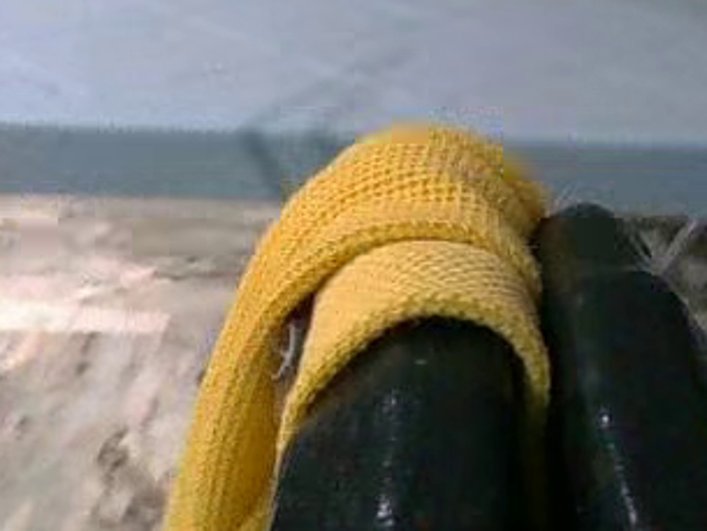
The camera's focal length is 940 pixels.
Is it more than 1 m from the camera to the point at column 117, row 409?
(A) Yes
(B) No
A
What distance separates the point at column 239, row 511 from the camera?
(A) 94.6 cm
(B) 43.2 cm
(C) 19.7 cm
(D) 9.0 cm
D
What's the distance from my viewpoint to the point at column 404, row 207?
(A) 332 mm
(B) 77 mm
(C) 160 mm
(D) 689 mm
B
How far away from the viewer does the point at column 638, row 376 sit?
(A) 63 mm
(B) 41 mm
A
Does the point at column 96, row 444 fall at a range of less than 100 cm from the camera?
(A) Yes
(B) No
B
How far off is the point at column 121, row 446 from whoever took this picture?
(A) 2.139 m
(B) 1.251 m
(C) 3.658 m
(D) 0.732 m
B
